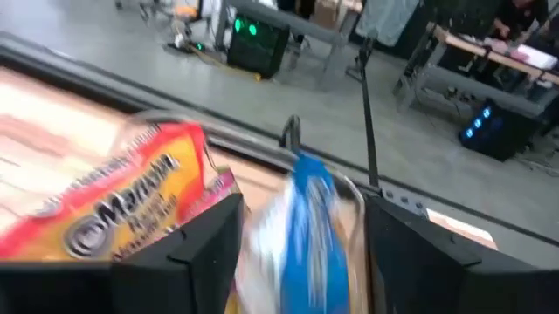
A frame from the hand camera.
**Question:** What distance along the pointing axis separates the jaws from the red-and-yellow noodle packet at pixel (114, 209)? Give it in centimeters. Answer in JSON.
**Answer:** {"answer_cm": 3.4}

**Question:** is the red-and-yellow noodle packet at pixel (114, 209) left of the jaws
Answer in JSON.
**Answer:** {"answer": true}

